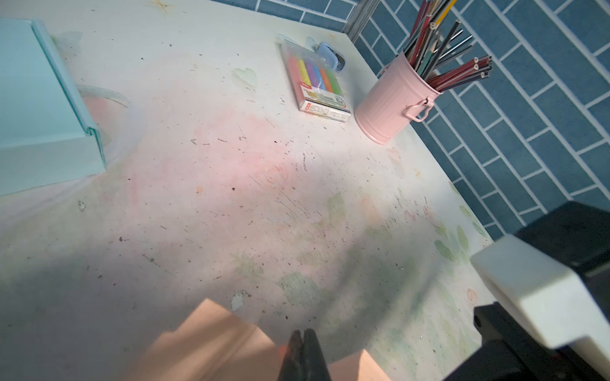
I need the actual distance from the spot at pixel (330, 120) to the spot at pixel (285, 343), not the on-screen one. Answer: Around 13in, point to point.
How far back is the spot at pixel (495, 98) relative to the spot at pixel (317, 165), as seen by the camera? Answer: It's 7in farther away.
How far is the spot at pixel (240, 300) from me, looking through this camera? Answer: Looks like 7in.
